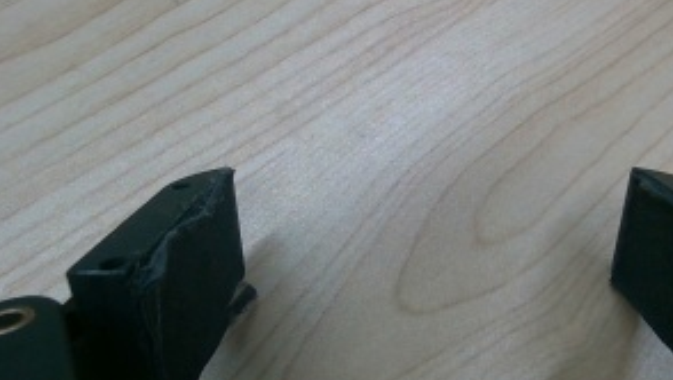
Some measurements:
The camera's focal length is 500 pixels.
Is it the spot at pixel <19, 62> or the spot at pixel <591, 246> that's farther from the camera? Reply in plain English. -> the spot at pixel <19, 62>
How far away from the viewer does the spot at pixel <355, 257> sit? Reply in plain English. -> Somewhere near 10.2 cm.
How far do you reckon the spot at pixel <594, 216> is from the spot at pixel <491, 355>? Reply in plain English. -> Around 3.8 cm, point to point.
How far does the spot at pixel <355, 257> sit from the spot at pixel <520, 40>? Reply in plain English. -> About 7.1 cm, straight-line.
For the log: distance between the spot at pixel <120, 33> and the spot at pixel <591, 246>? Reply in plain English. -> Best guess: 12.6 cm.
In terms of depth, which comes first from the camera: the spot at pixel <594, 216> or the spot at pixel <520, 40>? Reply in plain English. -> Closer: the spot at pixel <594, 216>
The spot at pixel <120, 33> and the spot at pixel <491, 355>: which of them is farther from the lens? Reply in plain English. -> Farther: the spot at pixel <120, 33>
